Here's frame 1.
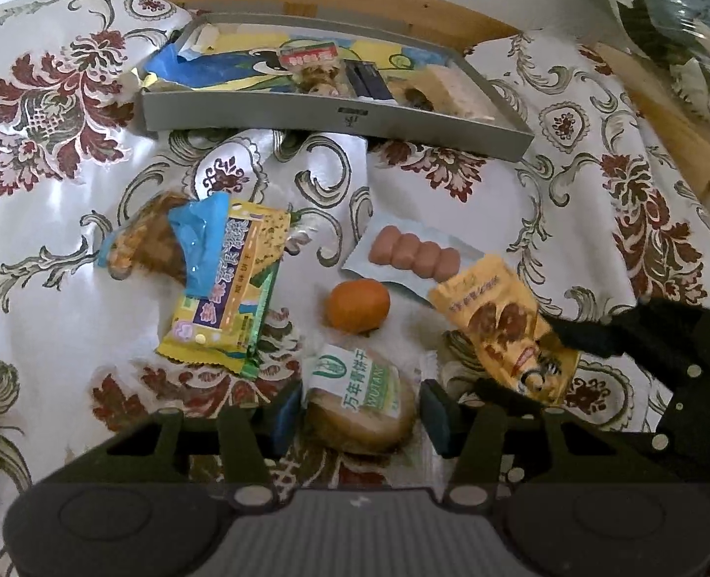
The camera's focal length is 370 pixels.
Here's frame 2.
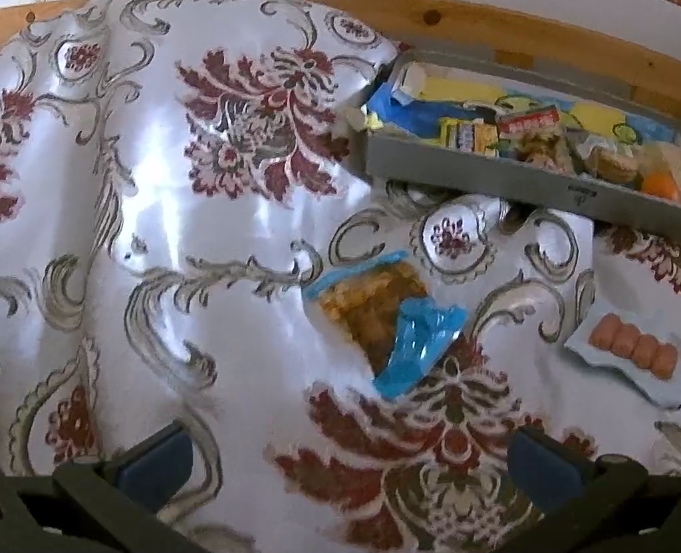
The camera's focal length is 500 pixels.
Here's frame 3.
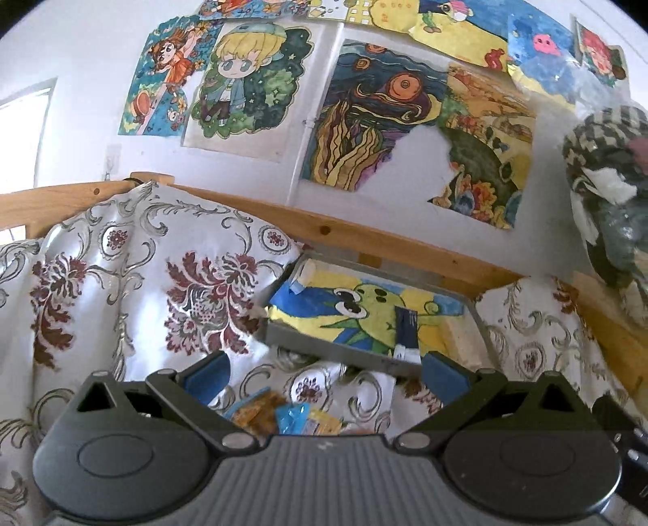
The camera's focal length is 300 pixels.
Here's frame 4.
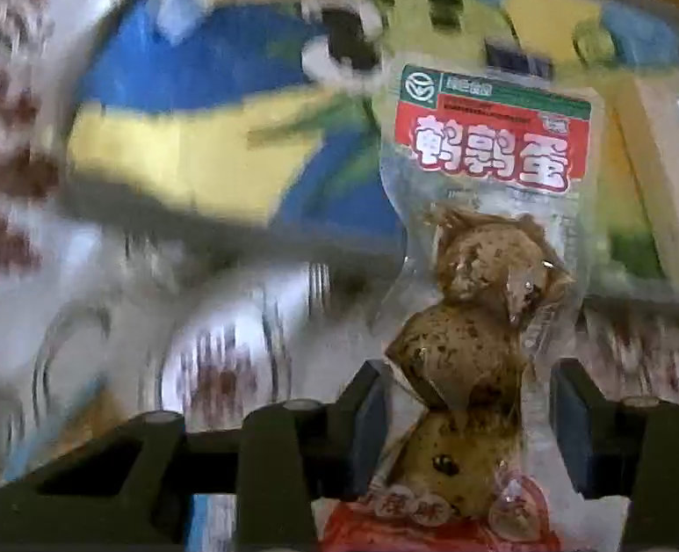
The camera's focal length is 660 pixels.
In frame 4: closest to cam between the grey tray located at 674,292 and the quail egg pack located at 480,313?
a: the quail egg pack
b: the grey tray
a
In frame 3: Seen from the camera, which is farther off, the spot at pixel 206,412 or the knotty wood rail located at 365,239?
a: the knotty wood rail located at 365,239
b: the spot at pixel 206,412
a
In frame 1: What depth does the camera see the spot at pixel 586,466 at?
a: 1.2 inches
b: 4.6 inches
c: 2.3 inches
c
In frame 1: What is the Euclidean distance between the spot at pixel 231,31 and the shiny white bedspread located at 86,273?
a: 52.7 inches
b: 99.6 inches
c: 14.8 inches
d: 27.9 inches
c
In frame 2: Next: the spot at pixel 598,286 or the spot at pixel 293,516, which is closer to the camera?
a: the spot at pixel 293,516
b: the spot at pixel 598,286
a
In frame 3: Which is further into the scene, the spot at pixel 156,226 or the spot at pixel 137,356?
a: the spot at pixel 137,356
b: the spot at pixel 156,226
b
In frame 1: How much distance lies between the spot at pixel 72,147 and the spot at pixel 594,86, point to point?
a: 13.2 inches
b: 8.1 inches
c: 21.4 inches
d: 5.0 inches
c
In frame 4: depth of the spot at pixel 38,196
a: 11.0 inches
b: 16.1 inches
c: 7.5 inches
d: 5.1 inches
a
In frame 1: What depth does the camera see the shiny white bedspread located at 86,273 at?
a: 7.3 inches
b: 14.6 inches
a
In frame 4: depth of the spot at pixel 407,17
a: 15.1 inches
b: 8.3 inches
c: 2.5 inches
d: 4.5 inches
a
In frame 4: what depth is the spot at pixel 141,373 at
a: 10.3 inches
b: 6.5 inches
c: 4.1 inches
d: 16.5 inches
a
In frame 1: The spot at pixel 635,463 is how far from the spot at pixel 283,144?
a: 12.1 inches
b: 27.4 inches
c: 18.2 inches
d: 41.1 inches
a
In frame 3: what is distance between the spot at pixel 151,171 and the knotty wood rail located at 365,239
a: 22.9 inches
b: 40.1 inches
a
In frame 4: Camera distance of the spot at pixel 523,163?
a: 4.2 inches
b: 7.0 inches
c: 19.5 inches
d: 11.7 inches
b
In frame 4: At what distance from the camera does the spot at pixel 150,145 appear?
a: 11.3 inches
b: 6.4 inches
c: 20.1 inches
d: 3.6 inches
a
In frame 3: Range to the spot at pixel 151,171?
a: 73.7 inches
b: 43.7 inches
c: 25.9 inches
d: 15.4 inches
c
